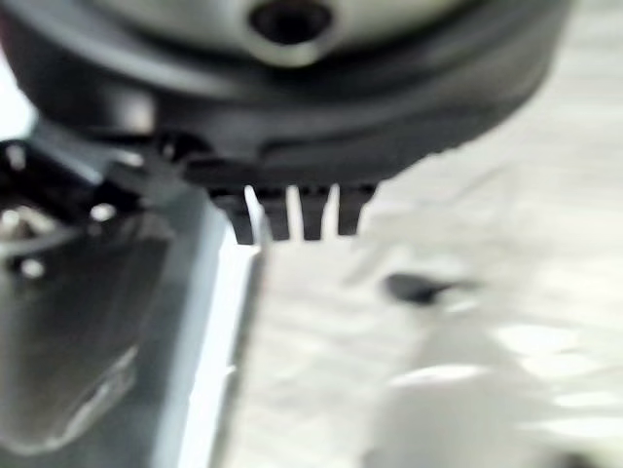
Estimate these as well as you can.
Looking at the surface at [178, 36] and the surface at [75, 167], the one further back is the surface at [75, 167].
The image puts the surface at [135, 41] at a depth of 43 mm.
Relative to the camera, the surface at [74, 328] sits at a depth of 89 mm.
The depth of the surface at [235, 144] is 57 mm.
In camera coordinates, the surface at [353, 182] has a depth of 70 mm.
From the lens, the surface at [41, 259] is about 71 mm away.
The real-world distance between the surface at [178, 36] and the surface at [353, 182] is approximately 43 mm.
